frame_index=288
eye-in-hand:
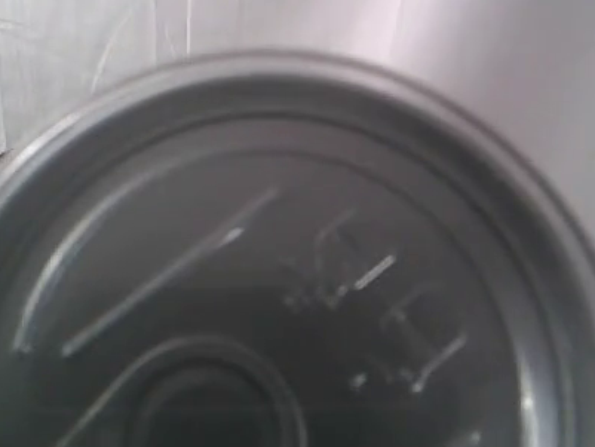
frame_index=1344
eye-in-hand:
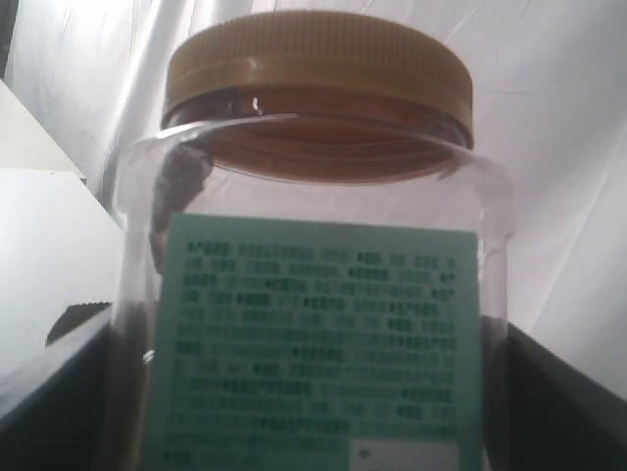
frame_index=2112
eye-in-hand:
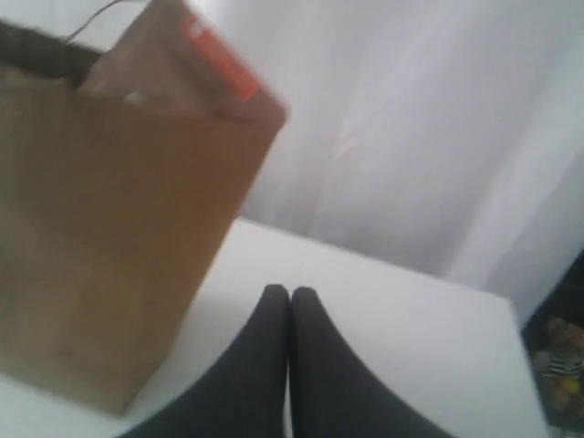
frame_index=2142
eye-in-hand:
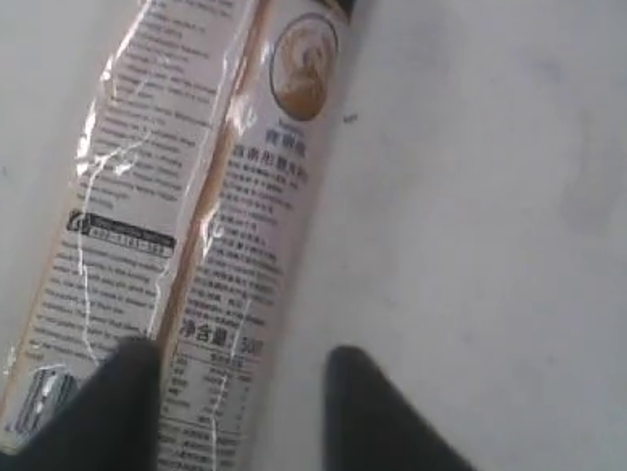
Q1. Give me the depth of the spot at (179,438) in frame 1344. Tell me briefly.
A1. Somewhere near 7.7 cm.

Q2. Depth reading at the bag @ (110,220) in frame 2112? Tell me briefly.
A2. Approximately 31.0 cm.

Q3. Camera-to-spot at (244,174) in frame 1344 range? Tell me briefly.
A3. About 8.3 cm from the camera.

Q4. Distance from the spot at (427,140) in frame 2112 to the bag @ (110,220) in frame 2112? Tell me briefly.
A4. They're about 47.0 cm apart.

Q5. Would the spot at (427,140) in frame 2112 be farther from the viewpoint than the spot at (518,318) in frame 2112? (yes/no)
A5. No.

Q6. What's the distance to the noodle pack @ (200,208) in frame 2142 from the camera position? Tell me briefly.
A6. 29.4 cm.

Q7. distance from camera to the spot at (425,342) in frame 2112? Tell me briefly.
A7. About 60.3 cm.

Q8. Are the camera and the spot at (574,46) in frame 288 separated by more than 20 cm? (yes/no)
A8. Yes.

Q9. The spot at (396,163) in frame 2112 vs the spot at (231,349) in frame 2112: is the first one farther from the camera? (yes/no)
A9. Yes.

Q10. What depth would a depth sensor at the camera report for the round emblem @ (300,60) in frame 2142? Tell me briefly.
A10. 31.5 cm or so.

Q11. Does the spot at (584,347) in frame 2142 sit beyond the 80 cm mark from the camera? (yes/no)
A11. No.

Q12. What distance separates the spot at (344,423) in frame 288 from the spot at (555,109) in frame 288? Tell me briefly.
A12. Roughly 42.6 cm.

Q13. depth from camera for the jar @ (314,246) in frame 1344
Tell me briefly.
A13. Close to 8.0 cm.

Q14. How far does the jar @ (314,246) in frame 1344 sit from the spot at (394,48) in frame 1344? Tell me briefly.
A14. Roughly 3.8 cm.

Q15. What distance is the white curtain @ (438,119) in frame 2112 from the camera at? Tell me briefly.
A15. Maybe 62.5 cm.

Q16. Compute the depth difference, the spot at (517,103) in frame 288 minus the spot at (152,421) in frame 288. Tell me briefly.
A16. By about 40.0 cm.

